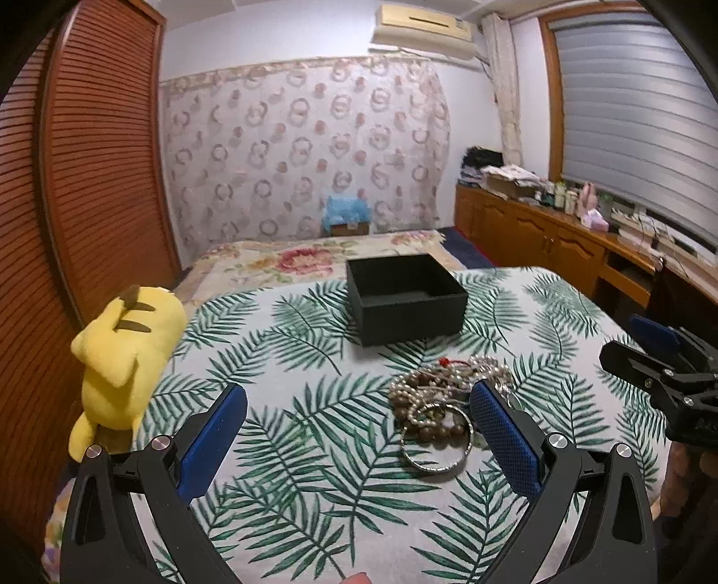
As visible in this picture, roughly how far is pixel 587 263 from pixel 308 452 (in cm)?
149.7

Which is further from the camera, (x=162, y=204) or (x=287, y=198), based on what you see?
(x=287, y=198)

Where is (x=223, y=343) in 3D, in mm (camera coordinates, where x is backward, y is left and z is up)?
(-323, 174, -48)

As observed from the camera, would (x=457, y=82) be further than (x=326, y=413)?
Yes

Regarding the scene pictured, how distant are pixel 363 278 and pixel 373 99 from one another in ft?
6.646

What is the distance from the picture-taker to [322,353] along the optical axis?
30.8 cm

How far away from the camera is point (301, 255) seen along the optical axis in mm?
1320

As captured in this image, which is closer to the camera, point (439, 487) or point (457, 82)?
point (439, 487)

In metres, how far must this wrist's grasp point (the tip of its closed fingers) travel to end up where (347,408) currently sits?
0.128

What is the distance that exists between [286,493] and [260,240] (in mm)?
2166

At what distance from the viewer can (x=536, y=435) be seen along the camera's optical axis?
67mm

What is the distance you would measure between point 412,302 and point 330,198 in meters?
1.990

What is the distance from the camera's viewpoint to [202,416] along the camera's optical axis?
0.258 feet

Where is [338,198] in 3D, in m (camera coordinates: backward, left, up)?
(-2.075, 0.165, 0.849)

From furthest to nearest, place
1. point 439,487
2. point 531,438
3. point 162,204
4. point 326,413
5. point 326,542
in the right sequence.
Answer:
point 162,204 → point 326,413 → point 439,487 → point 326,542 → point 531,438

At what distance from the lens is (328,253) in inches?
52.29

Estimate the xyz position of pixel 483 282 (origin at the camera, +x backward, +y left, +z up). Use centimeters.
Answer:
(-44.0, -21.4, 4.0)

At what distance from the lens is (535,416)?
213 mm

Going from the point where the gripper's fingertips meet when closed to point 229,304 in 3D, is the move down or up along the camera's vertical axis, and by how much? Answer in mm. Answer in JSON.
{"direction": "up", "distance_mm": 37}

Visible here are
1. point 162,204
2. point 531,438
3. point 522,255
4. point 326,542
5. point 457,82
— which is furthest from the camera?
point 457,82

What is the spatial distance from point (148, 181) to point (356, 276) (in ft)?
3.693

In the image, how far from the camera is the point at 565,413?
208 millimetres

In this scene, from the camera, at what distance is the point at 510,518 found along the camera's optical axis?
0.135 metres

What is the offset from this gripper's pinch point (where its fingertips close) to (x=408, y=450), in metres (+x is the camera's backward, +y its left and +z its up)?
(-0.071, -0.041, -0.083)

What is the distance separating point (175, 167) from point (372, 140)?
5.168ft

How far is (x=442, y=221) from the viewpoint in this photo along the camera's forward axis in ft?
7.614

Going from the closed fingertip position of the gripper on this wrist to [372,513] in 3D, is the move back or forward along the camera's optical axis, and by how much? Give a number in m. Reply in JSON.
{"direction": "forward", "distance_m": 0.026}
